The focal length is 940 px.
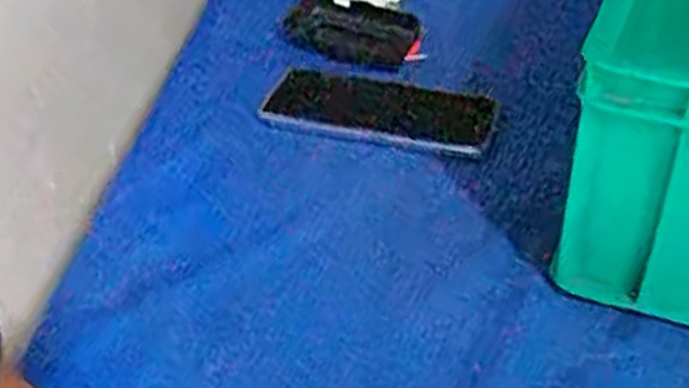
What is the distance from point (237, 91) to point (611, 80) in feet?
1.112

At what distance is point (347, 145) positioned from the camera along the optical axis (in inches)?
25.21

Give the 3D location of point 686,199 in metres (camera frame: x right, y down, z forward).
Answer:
(0.175, 0.002, 0.486)

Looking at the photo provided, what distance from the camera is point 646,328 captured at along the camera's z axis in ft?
1.660

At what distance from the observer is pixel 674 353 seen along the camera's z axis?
1.628ft

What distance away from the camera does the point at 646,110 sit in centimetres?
44.6

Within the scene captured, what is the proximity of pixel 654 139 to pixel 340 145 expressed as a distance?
9.24 inches

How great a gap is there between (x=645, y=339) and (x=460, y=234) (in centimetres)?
13.3

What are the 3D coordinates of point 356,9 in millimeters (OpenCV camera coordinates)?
(10, -154, 781)

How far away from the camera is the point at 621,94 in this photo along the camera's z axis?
0.446 m

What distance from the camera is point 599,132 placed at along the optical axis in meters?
0.479

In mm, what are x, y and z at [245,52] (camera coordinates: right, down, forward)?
(-77, -110, 728)

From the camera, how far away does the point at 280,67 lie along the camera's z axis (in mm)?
719

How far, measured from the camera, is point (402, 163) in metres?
0.630

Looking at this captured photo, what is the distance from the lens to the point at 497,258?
1.868 feet
